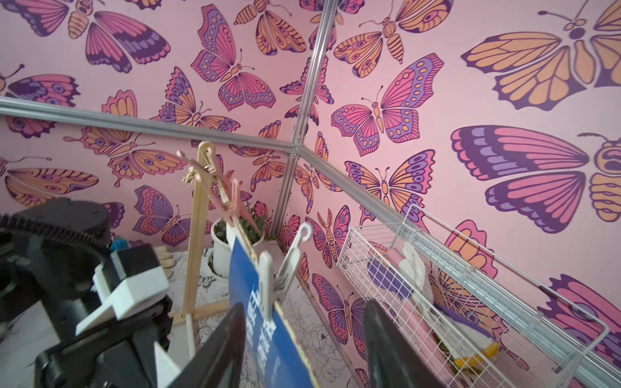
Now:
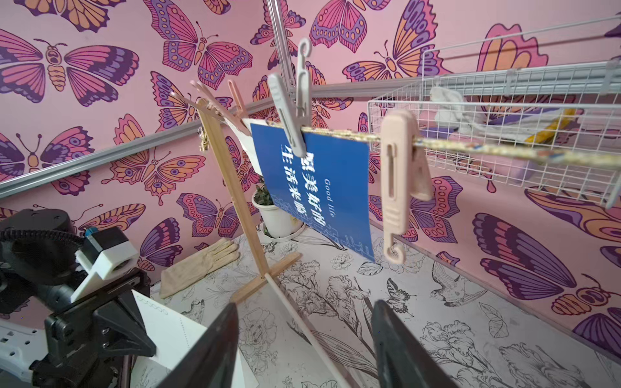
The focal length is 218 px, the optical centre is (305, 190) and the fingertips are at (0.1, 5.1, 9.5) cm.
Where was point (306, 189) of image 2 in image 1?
[259, 339]
